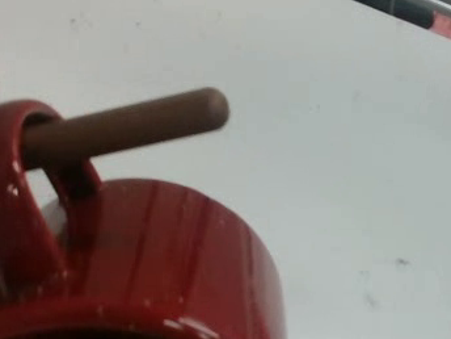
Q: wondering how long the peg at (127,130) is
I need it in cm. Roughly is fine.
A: ~5 centimeters
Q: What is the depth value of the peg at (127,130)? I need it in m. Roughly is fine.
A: ~0.17 meters
